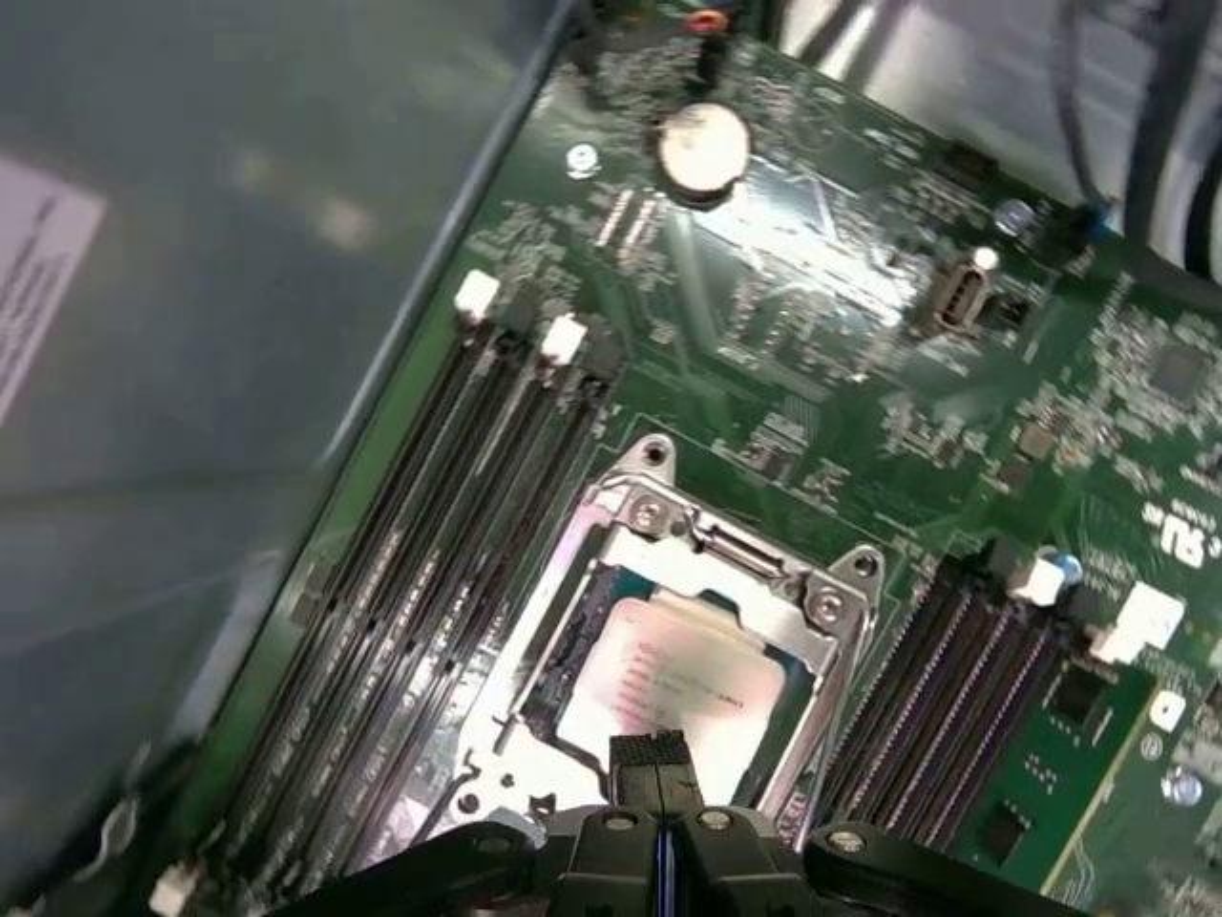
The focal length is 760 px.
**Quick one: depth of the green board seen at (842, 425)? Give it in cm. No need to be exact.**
18 centimeters.

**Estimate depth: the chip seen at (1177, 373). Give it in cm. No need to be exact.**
18 centimeters.

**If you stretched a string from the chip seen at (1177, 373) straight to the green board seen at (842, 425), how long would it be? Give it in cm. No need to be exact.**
8 centimeters.

